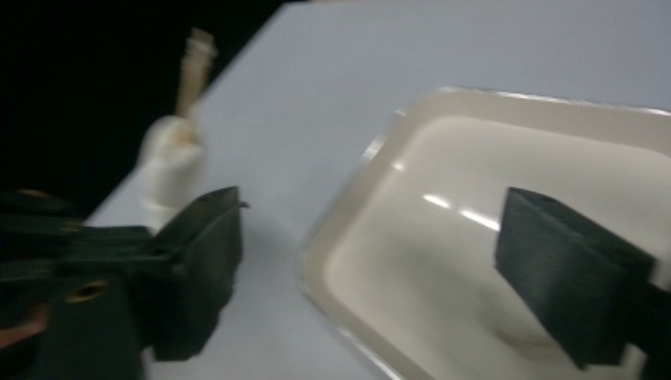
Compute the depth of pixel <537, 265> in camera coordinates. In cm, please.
roughly 8.4 cm
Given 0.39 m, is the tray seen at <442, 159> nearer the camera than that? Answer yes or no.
yes
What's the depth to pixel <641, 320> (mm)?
roughly 62 mm
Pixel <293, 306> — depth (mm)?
roughly 208 mm
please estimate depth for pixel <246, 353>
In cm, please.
roughly 20.8 cm
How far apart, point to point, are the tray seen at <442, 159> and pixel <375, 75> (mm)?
roughly 121 mm
